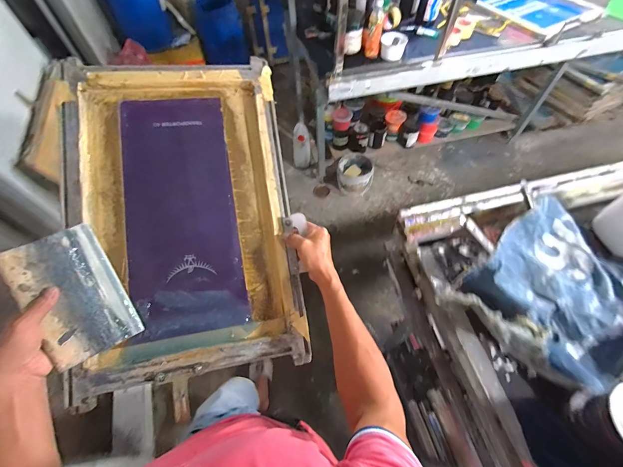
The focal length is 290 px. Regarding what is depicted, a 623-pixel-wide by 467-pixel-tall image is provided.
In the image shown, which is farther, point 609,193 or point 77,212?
point 609,193

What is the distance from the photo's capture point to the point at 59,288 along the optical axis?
418 mm

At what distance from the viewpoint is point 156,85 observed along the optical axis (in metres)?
0.61

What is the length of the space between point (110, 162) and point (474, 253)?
885mm

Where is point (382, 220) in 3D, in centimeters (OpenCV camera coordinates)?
(42.9, -7.7, 178.9)

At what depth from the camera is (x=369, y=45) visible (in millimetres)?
1269

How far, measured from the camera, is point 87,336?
44.0 centimetres

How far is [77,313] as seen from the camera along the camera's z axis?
43.3 centimetres

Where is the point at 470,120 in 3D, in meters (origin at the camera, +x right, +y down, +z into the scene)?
(1.029, -0.732, 1.906)

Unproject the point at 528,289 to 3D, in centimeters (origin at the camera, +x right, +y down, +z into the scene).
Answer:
(48.5, 12.4, 65.7)

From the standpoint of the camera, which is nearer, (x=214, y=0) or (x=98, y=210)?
(x=98, y=210)

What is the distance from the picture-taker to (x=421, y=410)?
1055 millimetres

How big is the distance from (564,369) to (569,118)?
195.6 cm

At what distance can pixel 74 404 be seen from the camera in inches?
18.03

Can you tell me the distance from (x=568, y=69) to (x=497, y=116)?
388mm

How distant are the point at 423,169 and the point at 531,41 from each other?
2.609ft

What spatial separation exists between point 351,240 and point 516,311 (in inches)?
42.94

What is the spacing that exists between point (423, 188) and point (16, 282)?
1894mm

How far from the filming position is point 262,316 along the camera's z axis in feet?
1.90

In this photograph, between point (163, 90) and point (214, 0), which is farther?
point (214, 0)

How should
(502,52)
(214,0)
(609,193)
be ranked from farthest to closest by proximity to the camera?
(214,0) → (502,52) → (609,193)

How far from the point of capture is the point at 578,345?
0.64 m

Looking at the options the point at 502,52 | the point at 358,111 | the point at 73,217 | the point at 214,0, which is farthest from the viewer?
the point at 214,0
